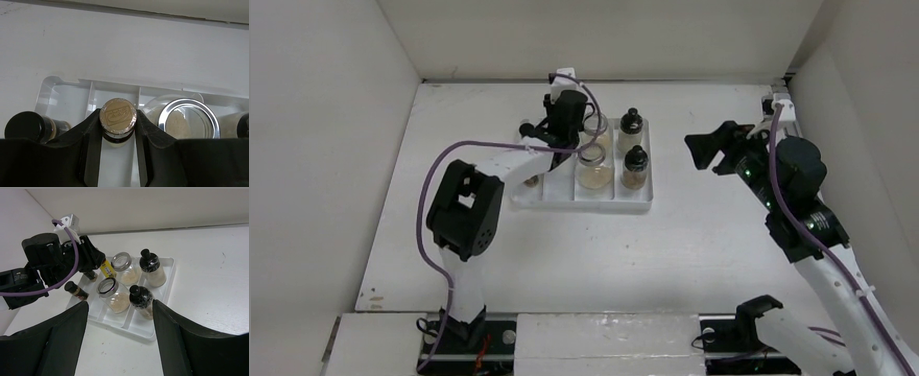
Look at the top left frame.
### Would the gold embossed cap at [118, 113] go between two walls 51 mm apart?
yes

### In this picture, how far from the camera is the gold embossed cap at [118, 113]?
Maybe 112 mm.

